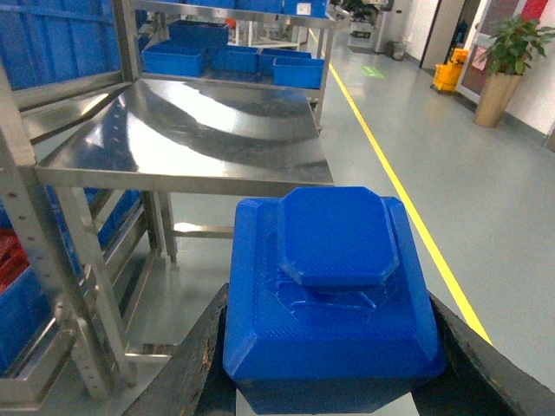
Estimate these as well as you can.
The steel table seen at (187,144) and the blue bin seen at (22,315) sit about 51.5 cm from each other.
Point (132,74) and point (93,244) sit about 61.3 cm from each other.
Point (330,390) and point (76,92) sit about 97.5 cm from each other.
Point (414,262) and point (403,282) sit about 0.8 cm from each other.
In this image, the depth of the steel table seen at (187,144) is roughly 74.3 cm.
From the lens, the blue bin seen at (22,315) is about 75.5 cm away.
